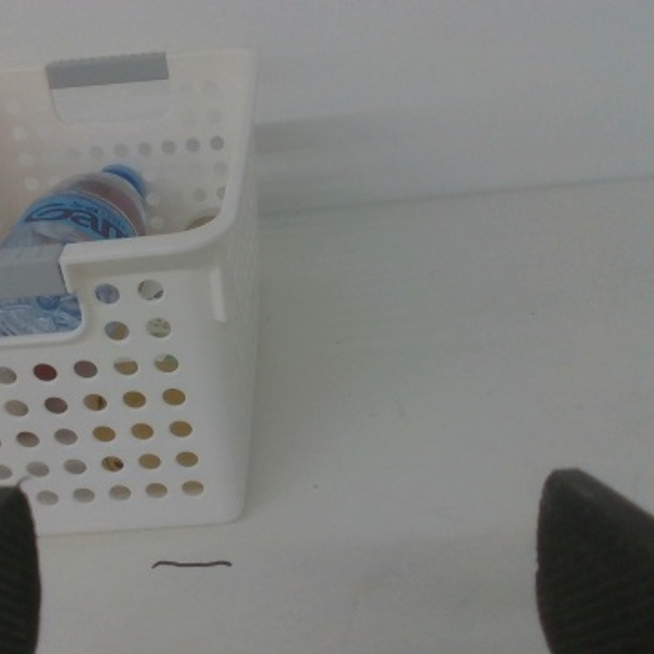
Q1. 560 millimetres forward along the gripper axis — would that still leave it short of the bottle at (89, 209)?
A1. no

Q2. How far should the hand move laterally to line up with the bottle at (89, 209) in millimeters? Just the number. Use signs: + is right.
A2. -86

